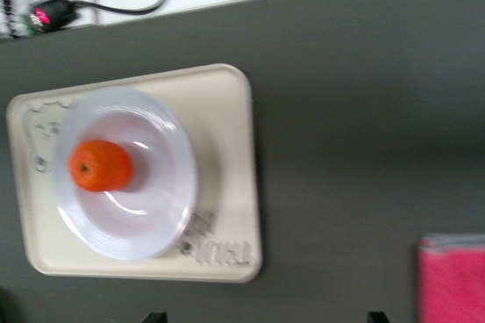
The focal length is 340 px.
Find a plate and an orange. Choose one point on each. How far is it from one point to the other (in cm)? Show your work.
Plate: pixel (135, 222), depth ≈ 47.5 cm
Orange: pixel (100, 165), depth ≈ 41.0 cm
Difference in the image plane ≈ 7.4 cm
Depth difference = 47.5 − 41.0 = 6.5 cm
Total distance = √(difference in the image plane² + depth difference²) = √(7.4² + 6.5²) = 9.8 cm
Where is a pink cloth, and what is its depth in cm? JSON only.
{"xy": [482, 295], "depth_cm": 35.5}
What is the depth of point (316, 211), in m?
0.407
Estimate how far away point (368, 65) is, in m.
0.373
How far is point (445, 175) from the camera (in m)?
0.366
